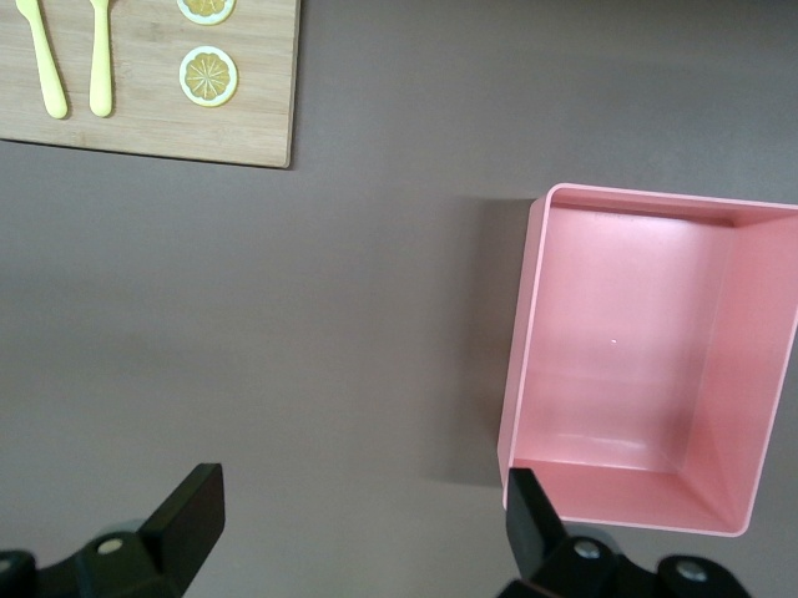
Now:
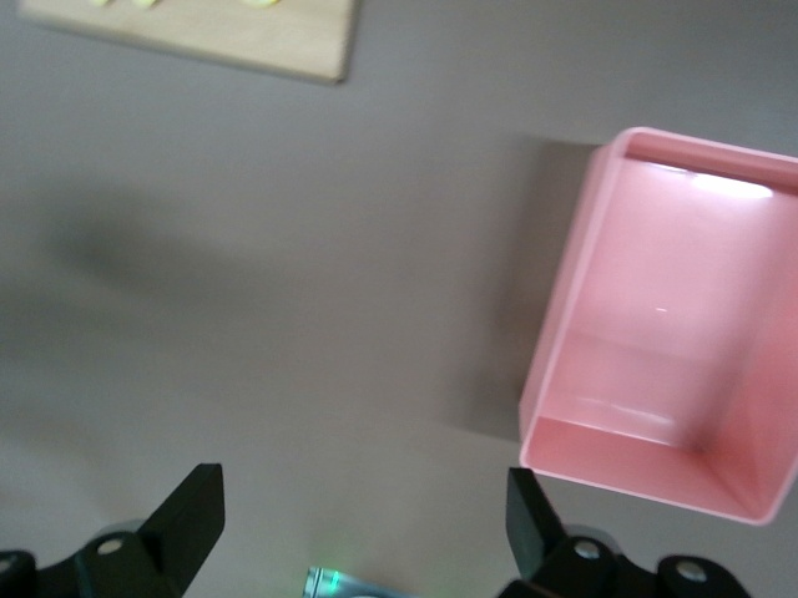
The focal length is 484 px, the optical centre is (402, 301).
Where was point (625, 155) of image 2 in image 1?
[557, 206]
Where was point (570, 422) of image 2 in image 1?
[549, 461]
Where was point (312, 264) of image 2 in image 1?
[280, 340]
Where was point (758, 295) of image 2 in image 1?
[698, 316]
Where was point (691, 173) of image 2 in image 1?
[617, 216]
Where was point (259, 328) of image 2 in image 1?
[235, 409]
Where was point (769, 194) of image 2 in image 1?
[689, 227]
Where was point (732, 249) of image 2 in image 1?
[667, 278]
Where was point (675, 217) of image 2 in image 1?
[611, 255]
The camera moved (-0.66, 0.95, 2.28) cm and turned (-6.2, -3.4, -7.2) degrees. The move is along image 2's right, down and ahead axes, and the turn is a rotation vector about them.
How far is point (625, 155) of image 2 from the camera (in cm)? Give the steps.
In image 1: (557, 206)
Lens distortion: small
Corrected for the turn = (557, 206) rotated by (6.2, 3.4, 7.2) degrees = (608, 171)
Disparity in x = 608 − 625 = -17 px
Pixels from centre = 608 − 402 = 206 px
Depth = (focal length × move right − pixels from centre × move ahead) / disparity = (484 × (-0.66) − 206 × 2.28) / (-17) = (-319.44 − 469.68) / (-17) = -789.12 / (-17) = 46.4 cm
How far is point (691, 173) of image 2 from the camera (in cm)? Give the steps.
In image 1: (617, 216)
Lens distortion: small
Corrected for the turn = (617, 216) rotated by (6.2, 3.4, 7.2) degrees = (671, 189)
Disparity in x = 671 − 691 = -20 px
Pixels from centre = 671 − 402 = 269 px
Depth = (focal length × move right − pixels from centre × move ahead) / disparity = (484 × (-0.66) − 269 × 2.28) / (-20) = (-319.44 − 613.32) / (-20) = -932.76 / (-20) = 46.6 cm
